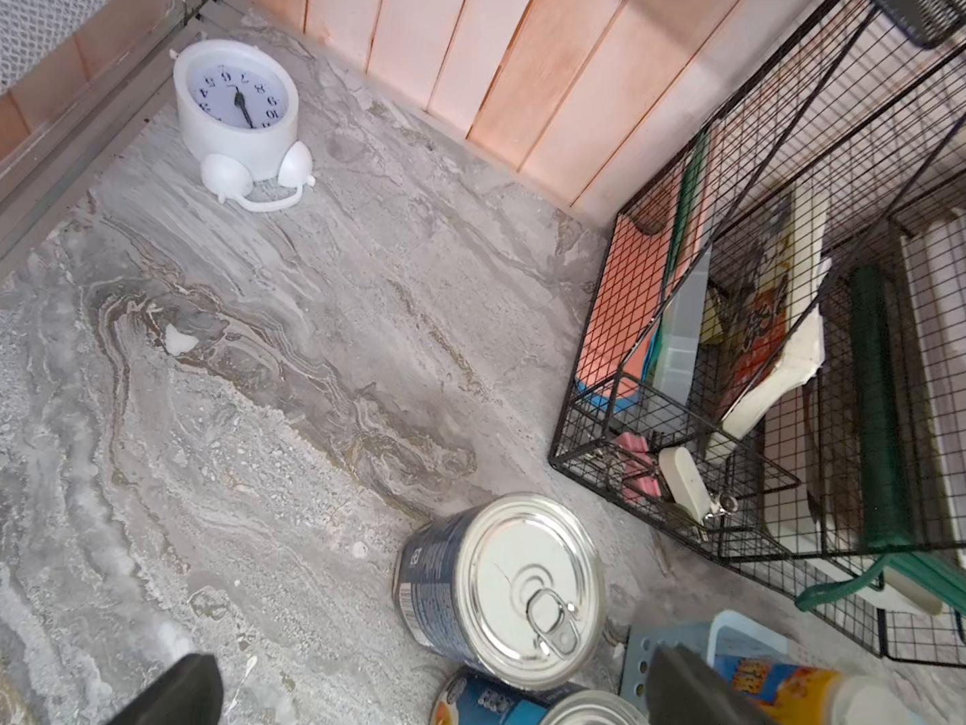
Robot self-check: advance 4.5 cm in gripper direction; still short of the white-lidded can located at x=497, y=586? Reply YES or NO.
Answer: YES
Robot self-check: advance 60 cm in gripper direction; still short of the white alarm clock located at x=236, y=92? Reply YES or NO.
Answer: NO
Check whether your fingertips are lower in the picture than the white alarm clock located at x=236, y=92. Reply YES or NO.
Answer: YES
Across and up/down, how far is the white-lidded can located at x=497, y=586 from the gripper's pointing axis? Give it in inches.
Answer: right 1.2 in and down 3.3 in
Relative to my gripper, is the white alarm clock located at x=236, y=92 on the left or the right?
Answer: left
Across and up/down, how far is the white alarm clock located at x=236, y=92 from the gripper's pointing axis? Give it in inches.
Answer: left 5.8 in and up 5.2 in
